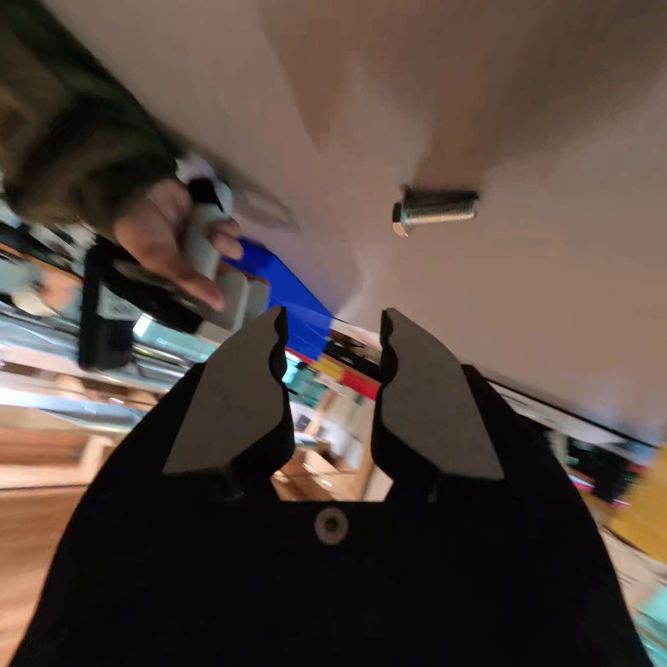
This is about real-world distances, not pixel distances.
The straight-line distance between the spot at pixel 47,556 and the spot at pixel 324,122 is 160.8 inches.
Of the spot at pixel 458,398 and the spot at pixel 354,329, the one sitting further away is the spot at pixel 354,329.
Judging by eye, the spot at pixel 473,443 is 2.6 inches from the camera.
From where the picture was taken, the spot at pixel 663,411 is about 8.8 inches away.
Between the spot at pixel 28,249 and the spot at pixel 324,122, the more distant from the lens is the spot at pixel 28,249.
The camera depth at the spot at pixel 47,556 is 98.9 inches.
